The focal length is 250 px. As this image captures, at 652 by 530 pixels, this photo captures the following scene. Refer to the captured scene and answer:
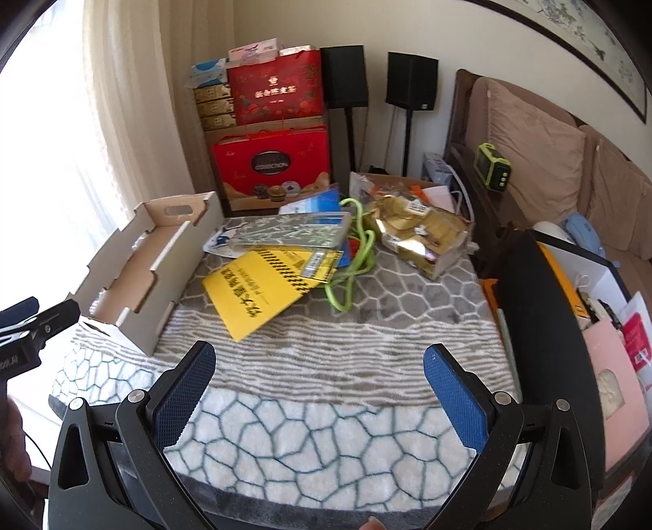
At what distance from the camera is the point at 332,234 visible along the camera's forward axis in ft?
0.955

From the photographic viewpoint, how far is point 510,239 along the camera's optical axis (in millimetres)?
406

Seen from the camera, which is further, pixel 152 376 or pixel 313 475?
pixel 152 376

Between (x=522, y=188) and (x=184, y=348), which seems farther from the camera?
(x=522, y=188)

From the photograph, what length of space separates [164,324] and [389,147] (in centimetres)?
104.8

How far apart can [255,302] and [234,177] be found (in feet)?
1.851

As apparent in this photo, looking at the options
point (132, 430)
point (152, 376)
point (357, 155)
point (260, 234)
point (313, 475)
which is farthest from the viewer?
point (357, 155)

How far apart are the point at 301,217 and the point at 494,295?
316mm

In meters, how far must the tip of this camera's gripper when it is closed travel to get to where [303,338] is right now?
0.118

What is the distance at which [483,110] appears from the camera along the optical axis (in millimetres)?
648

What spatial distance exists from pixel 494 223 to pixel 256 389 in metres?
0.552

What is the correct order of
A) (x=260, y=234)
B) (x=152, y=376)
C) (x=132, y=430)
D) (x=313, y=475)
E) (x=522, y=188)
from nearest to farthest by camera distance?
(x=132, y=430), (x=313, y=475), (x=152, y=376), (x=260, y=234), (x=522, y=188)

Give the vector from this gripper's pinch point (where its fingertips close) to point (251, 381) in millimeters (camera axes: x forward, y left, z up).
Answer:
(82, 64, -66)

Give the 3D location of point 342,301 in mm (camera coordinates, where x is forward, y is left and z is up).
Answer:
(274, -25, -33)

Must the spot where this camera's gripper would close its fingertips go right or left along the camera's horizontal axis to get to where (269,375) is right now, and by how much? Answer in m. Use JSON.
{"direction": "left", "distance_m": 0.047}

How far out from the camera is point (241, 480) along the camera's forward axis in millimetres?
142

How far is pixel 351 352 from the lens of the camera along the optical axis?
0.229 m

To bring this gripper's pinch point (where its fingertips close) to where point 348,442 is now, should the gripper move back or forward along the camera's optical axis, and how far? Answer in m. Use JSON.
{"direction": "forward", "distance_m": 0.038}

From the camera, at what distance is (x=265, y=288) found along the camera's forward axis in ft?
0.853

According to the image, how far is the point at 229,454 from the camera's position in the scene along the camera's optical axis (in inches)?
6.25

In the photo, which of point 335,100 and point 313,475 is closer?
point 313,475

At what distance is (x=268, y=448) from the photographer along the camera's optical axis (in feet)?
0.542

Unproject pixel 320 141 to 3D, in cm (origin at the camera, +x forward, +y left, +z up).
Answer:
(60.4, -0.4, 34.5)

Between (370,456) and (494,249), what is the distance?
0.500 m

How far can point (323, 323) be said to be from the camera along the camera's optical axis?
0.835ft

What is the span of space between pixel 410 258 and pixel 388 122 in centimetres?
86.3

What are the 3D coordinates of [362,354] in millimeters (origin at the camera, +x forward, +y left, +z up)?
(227, -41, -79)
